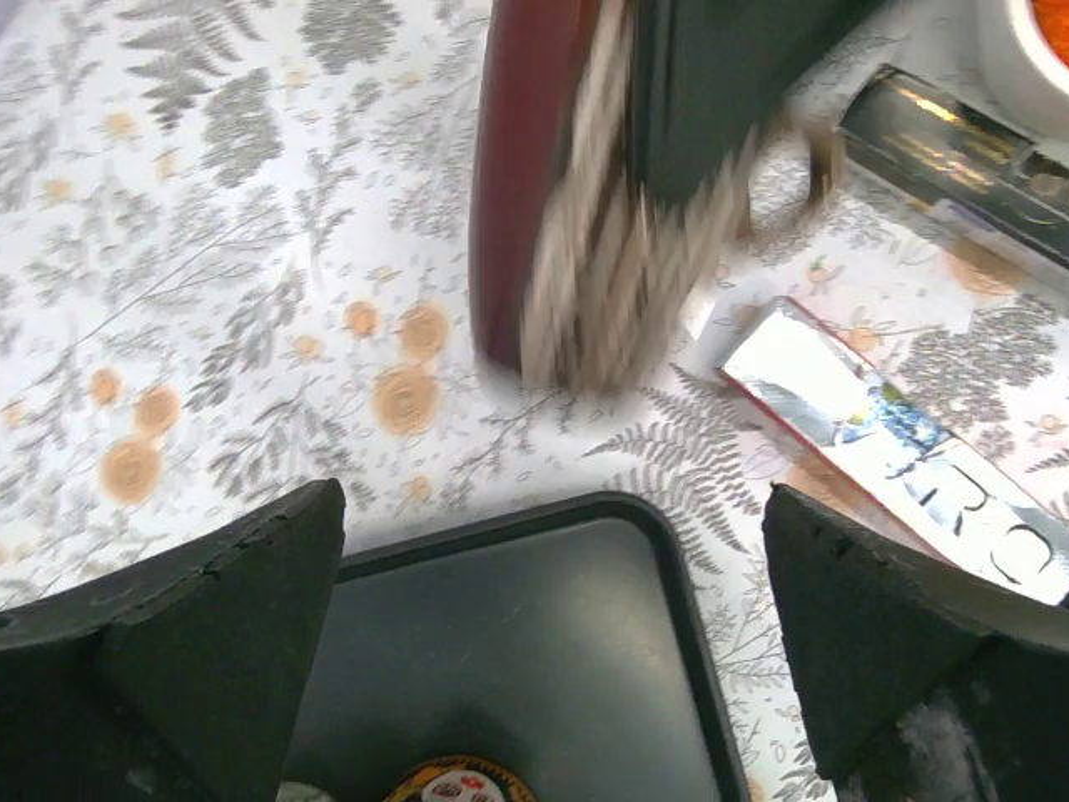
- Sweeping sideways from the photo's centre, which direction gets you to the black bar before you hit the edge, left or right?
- right
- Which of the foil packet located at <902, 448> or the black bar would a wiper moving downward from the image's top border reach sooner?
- the black bar
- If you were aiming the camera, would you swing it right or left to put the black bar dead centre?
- right
